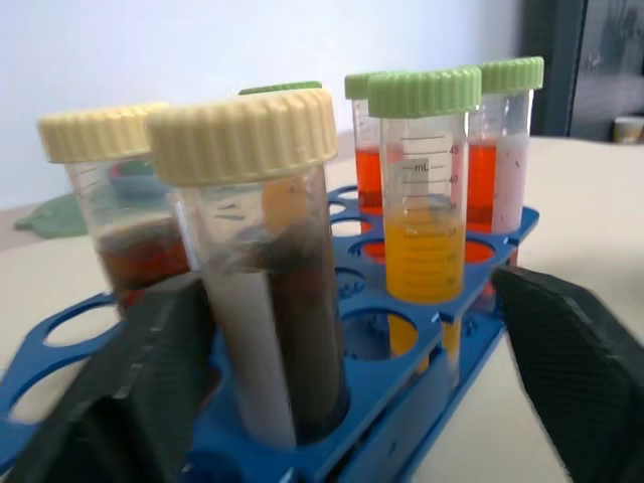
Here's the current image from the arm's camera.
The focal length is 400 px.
(1) Quick one: depth of the orange tube seen at [423, 220]? Answer in mm. Leave out the unit.
Solution: 128
(2) Checking: how far is pixel [512, 243] from my camera right now? Answer in mm. Leave out the unit.
Solution: 182
(3) Given pixel [175, 262] and pixel [278, 102], return the one closer to the camera.
Solution: pixel [278, 102]
(4) Pixel [587, 333] — depth? Answer in mm. Leave out the unit.
Solution: 65
(5) Can you tell how far pixel [390, 292] is from the camera? Answer in mm. Leave out the unit.
Solution: 147
